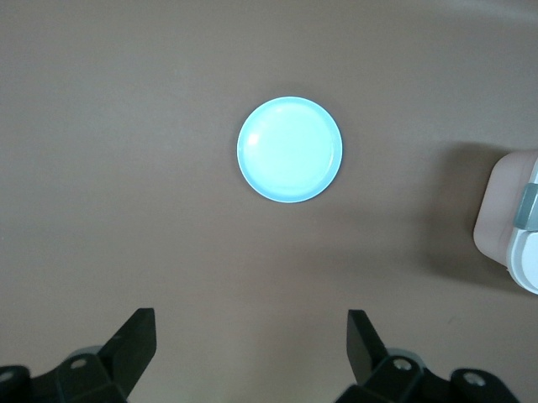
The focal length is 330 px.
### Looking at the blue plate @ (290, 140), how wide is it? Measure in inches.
7.3 in

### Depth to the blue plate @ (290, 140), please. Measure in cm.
58.7 cm

